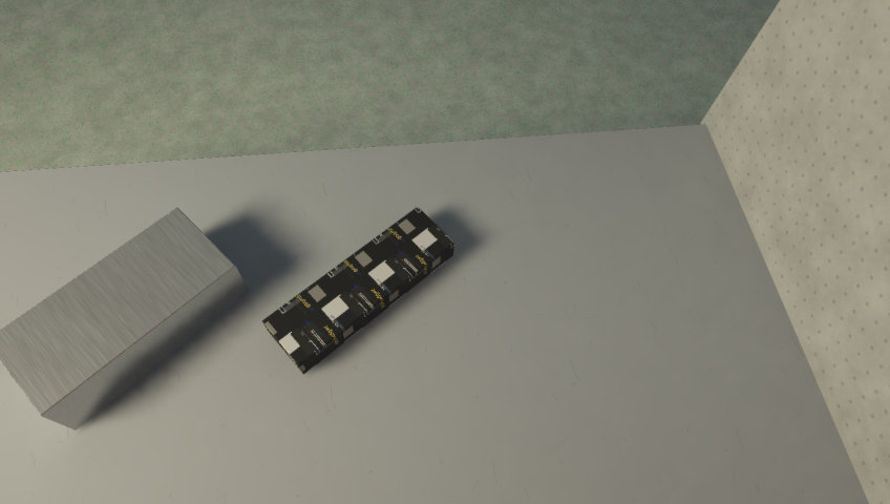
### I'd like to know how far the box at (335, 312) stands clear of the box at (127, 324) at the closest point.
2.3 inches

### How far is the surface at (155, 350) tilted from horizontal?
90°

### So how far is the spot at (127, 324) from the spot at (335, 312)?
8.8 inches

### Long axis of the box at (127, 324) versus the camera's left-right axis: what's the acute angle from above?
47°

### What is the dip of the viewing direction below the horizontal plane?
61°

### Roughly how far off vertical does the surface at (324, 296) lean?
90°

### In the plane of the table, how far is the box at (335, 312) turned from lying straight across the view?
43°

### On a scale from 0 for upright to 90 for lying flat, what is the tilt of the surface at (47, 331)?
90°

